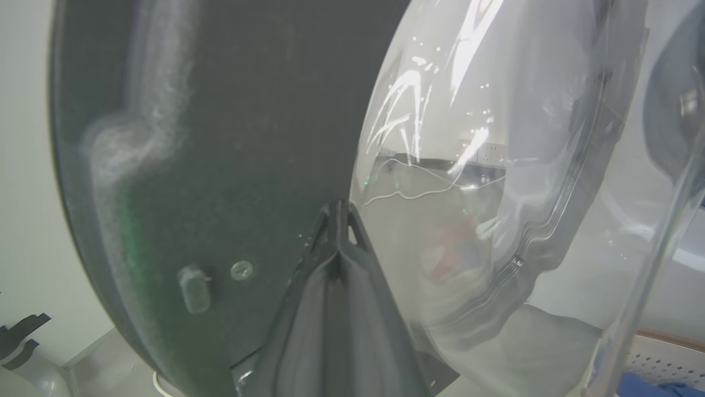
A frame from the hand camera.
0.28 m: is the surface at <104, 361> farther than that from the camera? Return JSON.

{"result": true}

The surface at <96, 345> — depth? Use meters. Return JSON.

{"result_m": 0.450}

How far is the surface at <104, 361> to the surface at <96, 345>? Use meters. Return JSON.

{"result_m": 0.033}

